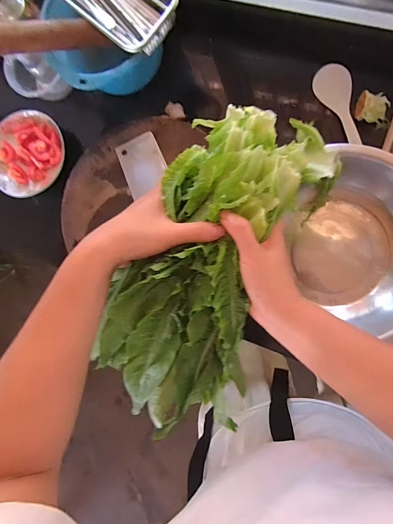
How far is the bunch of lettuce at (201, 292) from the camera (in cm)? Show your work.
Edge pixels: (297, 120), (157, 438)
Real size ≈ 38.3 cm
Size in the image = √((297 - 157)² + (438 - 120)²) = 347 px
Focal length ≈ 320 px
Depth = focal length · real size / size in the image = 320 · 38.3 / 347 = 35.3 cm
